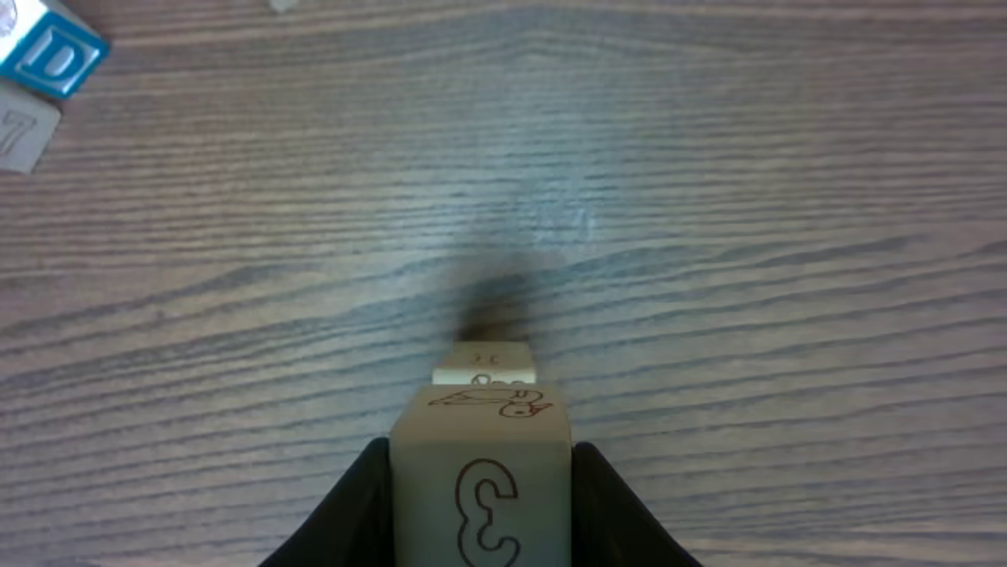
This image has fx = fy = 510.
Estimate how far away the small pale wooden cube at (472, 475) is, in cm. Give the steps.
Actual size: about 2.8 cm
Endpoints: (394, 475), (570, 475)
Apparent size = 570 - 394 = 176 px
Depth = focal length * actual size / apparent size = 510 * 2.8 / 176 = 8.1 cm
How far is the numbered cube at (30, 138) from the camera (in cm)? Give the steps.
Actual size: about 3.1 cm
Endpoints: (30, 95), (30, 170)
Apparent size = 170 - 95 = 75 px
Depth = focal length * actual size / apparent size = 510 * 3.1 / 75 = 21.1 cm
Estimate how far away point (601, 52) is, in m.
0.208
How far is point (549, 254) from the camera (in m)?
0.209
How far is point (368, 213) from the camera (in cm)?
20.9
